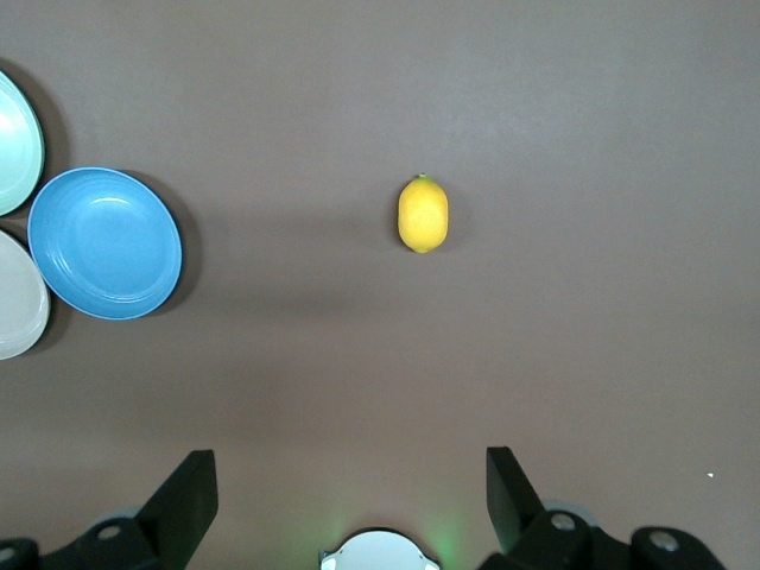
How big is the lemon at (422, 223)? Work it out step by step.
Actual size ~ 9.1 cm
Opposite edges: (422, 173), (422, 252)
Size in the image = 252 - 173 = 79 px
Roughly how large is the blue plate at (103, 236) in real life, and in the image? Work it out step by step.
Actual size ~ 19.9 cm
Opposite edges: (46, 185), (163, 302)
Size in the image = sqrt((163 - 46)**2 + (302 - 185)**2) = 165 px
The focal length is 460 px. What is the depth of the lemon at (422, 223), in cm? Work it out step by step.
Distance = focal length * actual size / size in the image = 460 * 9.1 / 79 = 53.0 cm
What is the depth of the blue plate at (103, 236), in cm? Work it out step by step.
Distance = focal length * actual size / size in the image = 460 * 19.9 / 165 = 55.5 cm
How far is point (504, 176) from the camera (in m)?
0.557
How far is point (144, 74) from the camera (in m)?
0.541
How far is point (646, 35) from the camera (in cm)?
50.7
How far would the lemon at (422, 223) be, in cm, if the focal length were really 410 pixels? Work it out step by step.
Distance = focal length * actual size / size in the image = 410 * 9.1 / 79 = 47.2 cm
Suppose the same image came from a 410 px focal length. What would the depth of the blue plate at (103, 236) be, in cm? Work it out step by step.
Distance = focal length * actual size / size in the image = 410 * 19.9 / 165 = 49.4 cm
